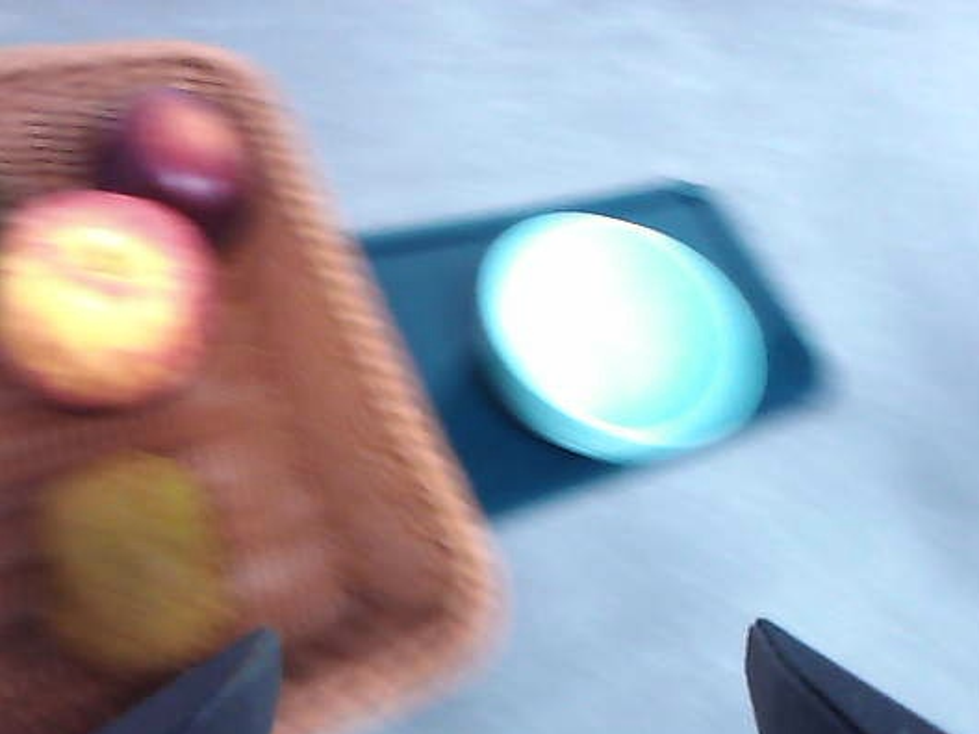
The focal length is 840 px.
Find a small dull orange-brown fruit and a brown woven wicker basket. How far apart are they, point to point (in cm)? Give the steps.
Small dull orange-brown fruit: pixel (134, 558), depth ≈ 25.8 cm
Brown woven wicker basket: pixel (375, 503), depth ≈ 31.6 cm
Gap across the image ≈ 6.5 cm
Depth gap = 31.6 − 25.8 = 5.8 cm
Distance = √(gap across the image² + depth gap²) = √(6.5² + 5.8²) = 8.7 cm
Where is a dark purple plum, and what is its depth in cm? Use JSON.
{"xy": [184, 152], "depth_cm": 31.9}
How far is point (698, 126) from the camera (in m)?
0.55
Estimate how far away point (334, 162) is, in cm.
43.7
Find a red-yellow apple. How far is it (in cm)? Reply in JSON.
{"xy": [97, 299], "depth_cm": 27.5}
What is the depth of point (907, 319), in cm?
52.7
